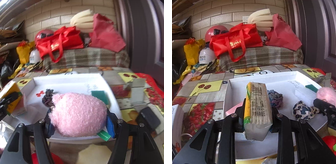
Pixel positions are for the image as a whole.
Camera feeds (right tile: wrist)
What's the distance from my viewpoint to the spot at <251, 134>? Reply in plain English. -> About 3.0 inches.
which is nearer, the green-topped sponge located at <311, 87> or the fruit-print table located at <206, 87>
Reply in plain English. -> The green-topped sponge, I think.
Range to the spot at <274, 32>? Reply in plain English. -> It's 19.8 inches away.
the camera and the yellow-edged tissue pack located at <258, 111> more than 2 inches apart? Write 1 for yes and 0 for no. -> 1
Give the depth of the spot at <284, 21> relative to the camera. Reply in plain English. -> The depth is 25.6 inches.
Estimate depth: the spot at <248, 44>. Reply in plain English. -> 20.5 inches or so.
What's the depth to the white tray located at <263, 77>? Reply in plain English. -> Approximately 11.5 inches.
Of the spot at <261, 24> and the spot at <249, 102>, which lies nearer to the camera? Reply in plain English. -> The spot at <249, 102>, I think.
